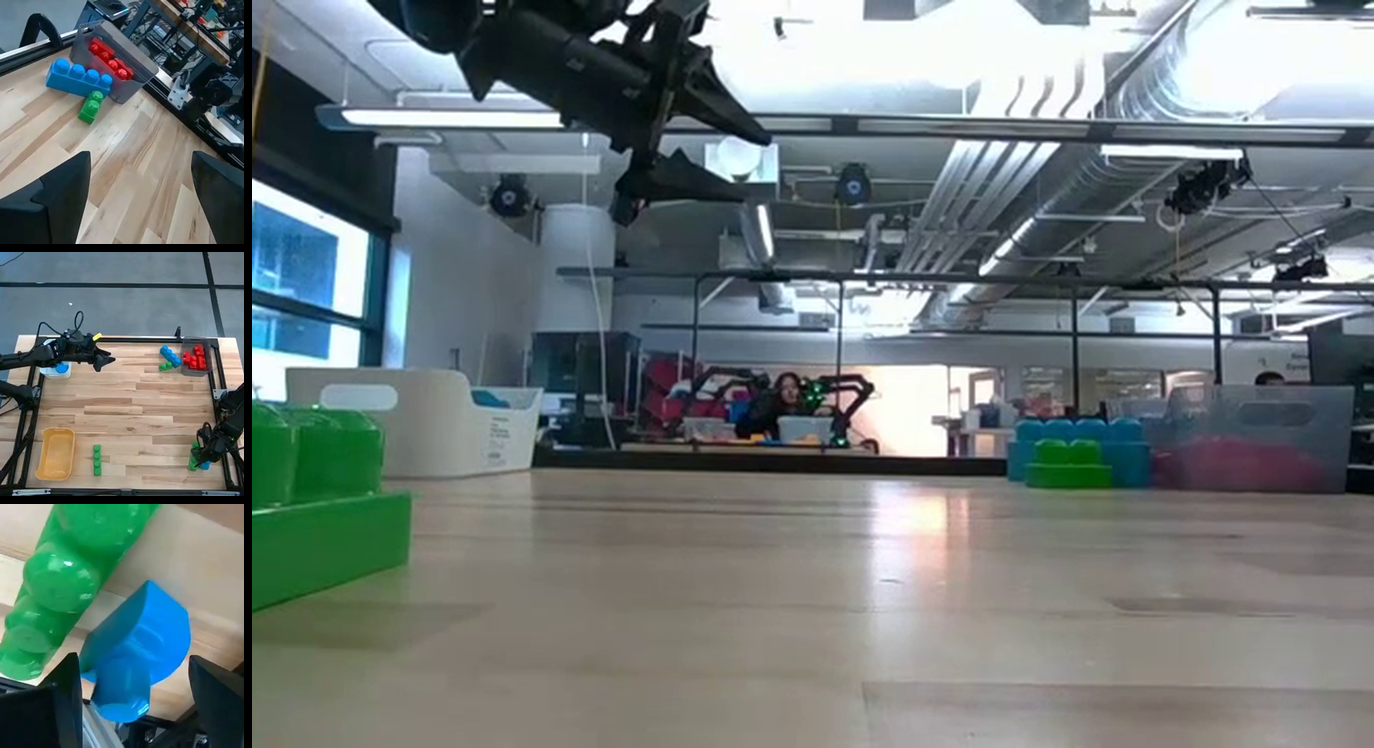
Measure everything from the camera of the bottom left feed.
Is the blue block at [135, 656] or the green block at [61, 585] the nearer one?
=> green block
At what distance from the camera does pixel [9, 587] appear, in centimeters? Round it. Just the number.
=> 13
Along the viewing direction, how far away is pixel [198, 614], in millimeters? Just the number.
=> 125
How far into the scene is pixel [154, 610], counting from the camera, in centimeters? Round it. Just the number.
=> 10
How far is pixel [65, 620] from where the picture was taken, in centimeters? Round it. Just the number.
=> 10
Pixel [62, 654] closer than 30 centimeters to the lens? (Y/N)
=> Y
